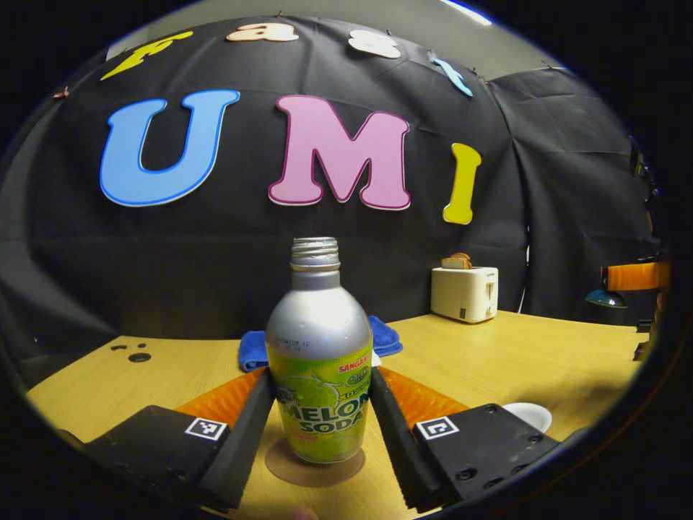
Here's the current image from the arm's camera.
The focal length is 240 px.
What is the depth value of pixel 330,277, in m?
roughly 0.114 m
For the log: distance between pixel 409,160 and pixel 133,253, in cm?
roughly 73.8 cm
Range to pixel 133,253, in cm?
roughly 35.6 cm
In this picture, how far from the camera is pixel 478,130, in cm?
roughly 60.0 cm
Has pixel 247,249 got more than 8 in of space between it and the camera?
yes
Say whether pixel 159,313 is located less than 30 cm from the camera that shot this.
no
